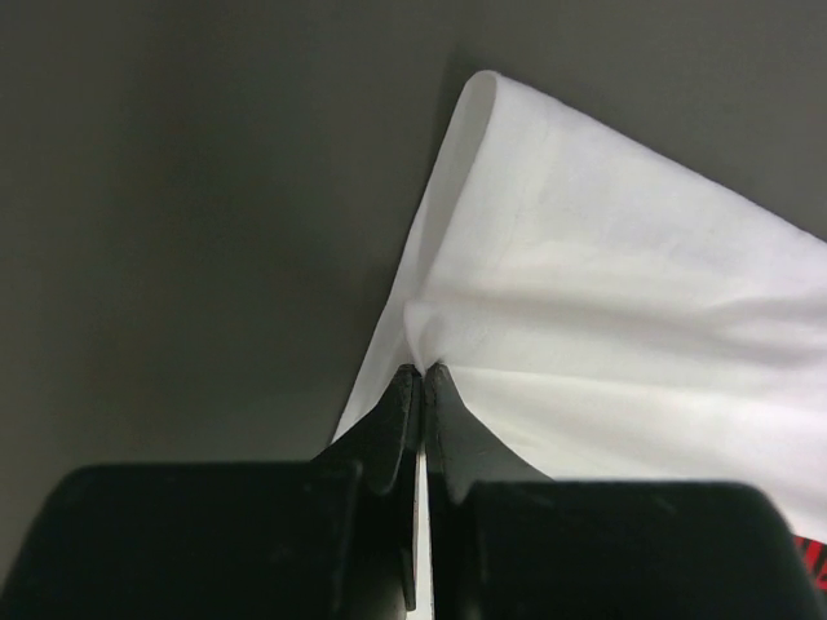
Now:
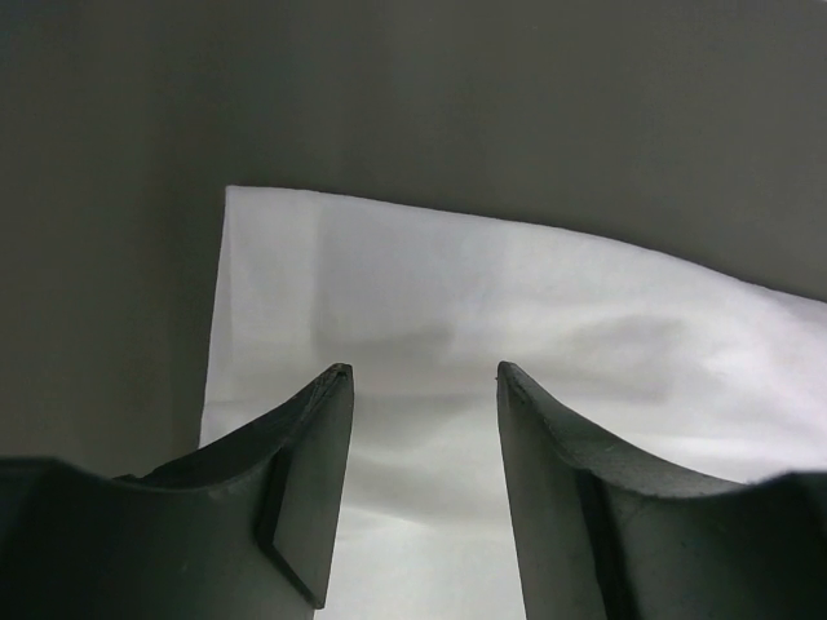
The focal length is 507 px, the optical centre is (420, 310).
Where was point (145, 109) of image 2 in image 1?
out of view
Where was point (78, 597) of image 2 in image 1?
on the gripper
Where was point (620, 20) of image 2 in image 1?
out of view
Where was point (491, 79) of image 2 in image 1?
[736, 28]
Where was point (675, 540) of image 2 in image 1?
on the gripper
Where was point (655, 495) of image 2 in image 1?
on the gripper
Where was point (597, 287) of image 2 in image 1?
[758, 267]
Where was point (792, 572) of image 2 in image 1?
on the gripper
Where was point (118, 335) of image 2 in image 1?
[314, 210]
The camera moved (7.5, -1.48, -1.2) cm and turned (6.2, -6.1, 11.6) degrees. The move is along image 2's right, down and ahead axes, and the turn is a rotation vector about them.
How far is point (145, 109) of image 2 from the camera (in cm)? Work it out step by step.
Match in image 1: out of view, so can't triangulate
Depth by eye ≈ 14.7 cm
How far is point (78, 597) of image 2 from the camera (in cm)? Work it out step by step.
Match in image 1: it moves with the camera, so can't triangulate
Depth by eye ≈ 4.0 cm
